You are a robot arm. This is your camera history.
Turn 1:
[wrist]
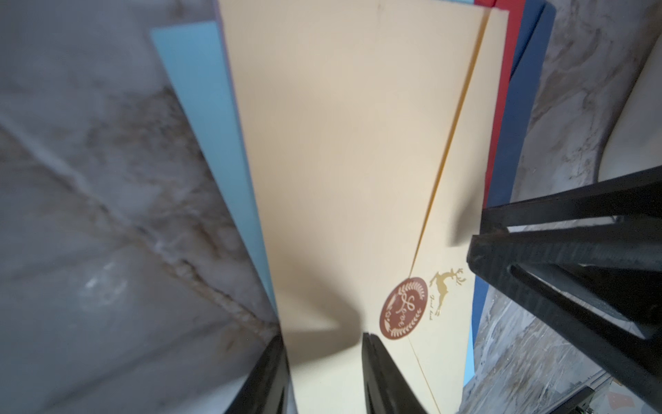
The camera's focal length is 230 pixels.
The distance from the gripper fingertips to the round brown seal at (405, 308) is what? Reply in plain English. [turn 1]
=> Roughly 3.7 cm.
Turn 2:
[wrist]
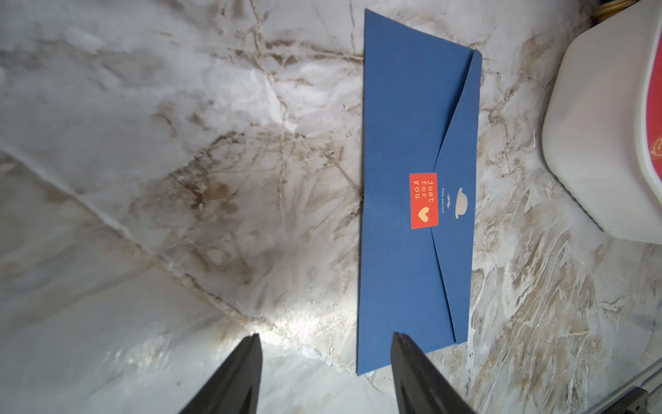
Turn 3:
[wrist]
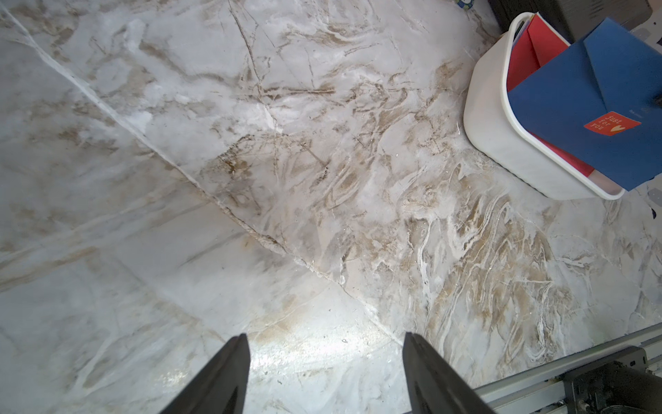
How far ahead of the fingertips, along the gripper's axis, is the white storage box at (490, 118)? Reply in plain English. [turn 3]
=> Approx. 22.2 cm.
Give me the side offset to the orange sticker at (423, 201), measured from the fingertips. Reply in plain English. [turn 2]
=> Looks like 7.1 cm to the right.
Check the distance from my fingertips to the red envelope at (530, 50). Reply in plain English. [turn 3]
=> Roughly 37.8 cm.
